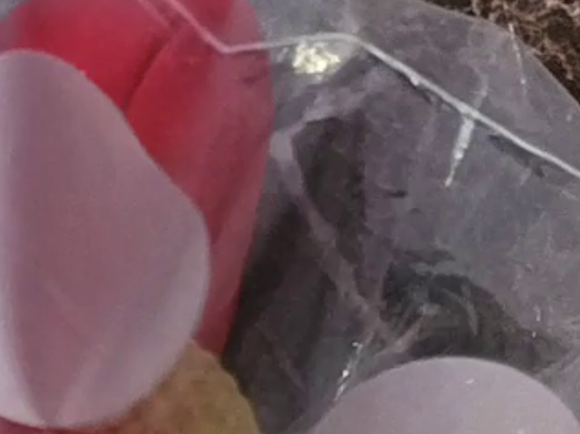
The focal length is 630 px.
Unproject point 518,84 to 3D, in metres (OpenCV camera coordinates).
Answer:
(0.034, -0.019, 0.087)

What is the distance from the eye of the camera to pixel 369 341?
98mm

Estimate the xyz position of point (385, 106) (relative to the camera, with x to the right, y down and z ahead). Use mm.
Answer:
(15, -17, 98)

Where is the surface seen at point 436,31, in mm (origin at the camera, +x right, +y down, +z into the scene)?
(23, -28, 93)

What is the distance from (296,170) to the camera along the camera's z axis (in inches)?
4.05

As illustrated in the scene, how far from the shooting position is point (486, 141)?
90mm

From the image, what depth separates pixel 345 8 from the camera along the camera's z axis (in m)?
0.101

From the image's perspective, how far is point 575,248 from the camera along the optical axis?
8.2 centimetres

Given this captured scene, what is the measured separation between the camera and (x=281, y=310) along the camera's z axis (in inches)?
4.02

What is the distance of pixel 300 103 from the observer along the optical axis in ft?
0.338

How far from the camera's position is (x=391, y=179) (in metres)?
0.097

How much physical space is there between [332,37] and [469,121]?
1.07 inches

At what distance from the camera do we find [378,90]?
0.322 ft
